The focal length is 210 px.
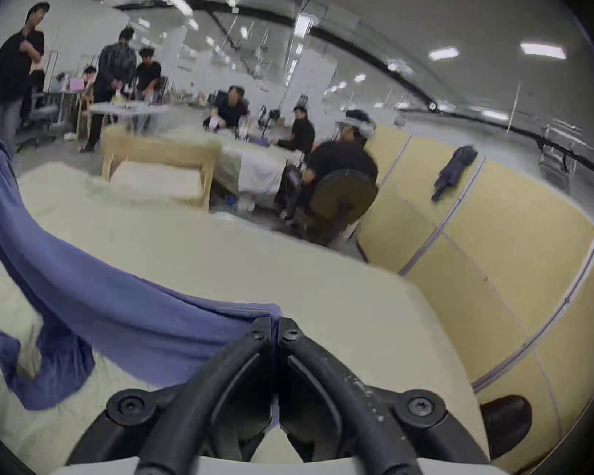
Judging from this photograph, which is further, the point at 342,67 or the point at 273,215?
the point at 342,67

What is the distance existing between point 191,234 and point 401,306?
82.8 centimetres

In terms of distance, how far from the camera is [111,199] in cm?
51.8

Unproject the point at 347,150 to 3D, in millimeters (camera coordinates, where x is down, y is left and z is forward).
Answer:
(-521, -315, 1158)

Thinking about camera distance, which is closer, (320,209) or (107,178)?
(107,178)

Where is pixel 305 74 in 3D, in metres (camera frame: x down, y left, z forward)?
(-4.795, -0.347, 4.833)

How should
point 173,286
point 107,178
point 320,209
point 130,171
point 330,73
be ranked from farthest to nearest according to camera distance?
point 330,73, point 320,209, point 130,171, point 107,178, point 173,286

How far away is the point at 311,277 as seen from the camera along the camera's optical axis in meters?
0.671

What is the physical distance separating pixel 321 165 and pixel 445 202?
0.980m

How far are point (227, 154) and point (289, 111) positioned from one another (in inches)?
195.17

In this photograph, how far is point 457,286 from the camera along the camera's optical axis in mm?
1006

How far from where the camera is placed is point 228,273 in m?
0.529

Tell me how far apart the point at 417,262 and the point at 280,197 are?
1200 millimetres

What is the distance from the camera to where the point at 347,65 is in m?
4.931

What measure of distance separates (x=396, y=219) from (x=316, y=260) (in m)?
1.302

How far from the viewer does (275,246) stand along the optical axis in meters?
0.740

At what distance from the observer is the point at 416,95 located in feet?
15.606

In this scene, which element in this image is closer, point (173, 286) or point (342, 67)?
point (173, 286)

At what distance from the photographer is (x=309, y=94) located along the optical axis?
520.0cm

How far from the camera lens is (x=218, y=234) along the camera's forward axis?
2.118ft

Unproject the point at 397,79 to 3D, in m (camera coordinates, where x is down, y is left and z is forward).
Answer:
(-4.635, -3.118, 4.483)

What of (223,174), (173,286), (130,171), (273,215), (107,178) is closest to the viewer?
(173,286)

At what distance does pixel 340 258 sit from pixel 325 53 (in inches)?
262.65
